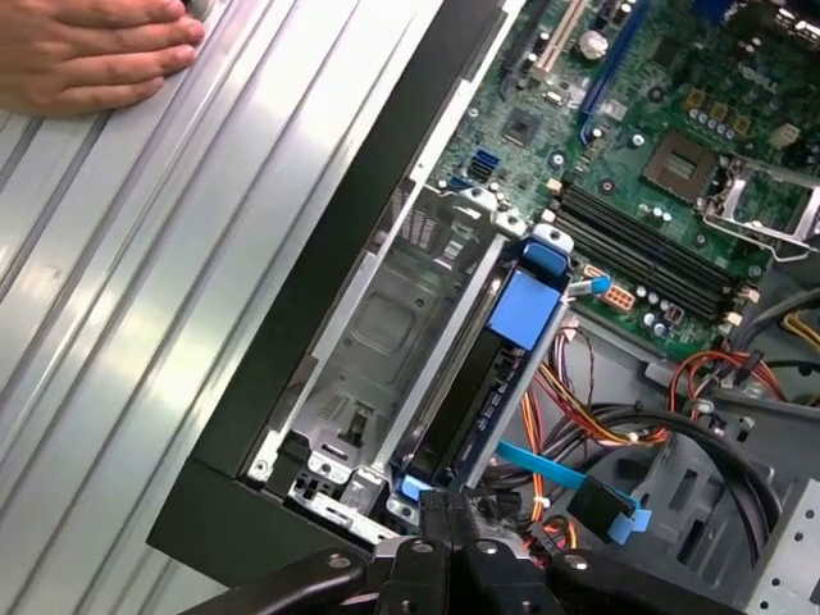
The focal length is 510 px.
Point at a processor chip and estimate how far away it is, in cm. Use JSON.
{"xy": [682, 165], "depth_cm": 34.9}
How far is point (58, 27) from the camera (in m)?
0.304
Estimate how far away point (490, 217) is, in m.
0.205
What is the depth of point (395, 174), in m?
0.187
